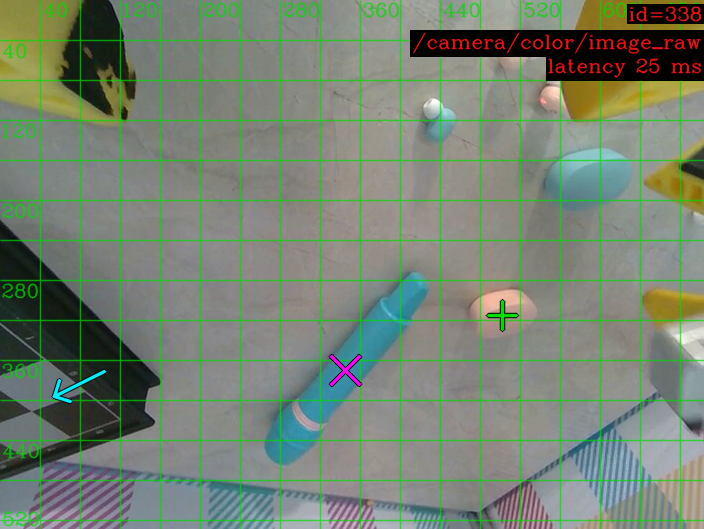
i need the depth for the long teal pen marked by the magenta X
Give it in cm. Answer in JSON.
{"estimate_cm": 37.2}
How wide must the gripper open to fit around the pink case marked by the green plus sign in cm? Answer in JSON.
{"estimate_cm": 5.9}
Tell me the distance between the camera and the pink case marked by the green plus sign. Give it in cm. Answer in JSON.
{"estimate_cm": 38.1}
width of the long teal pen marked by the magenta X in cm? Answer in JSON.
{"estimate_cm": 3.3}
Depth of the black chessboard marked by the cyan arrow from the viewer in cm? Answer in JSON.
{"estimate_cm": 29.8}
